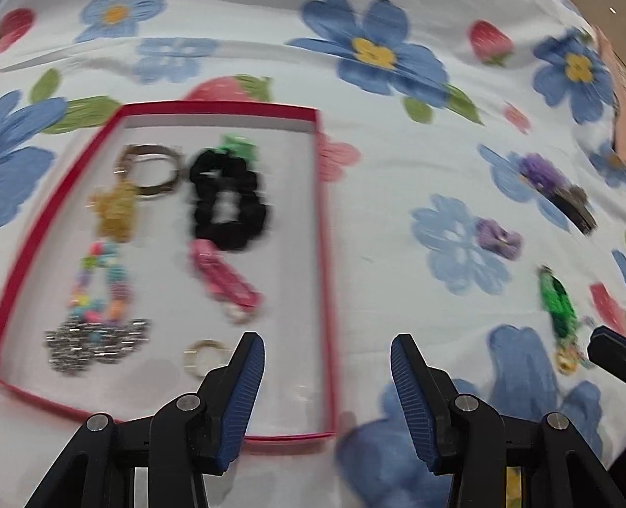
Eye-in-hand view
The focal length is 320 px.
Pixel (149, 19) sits 34 centimetres from the camera.
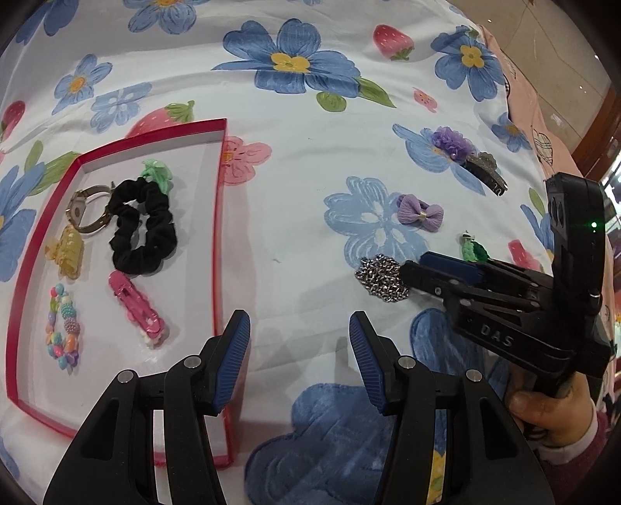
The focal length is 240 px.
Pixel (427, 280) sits 15 centimetres from the camera.
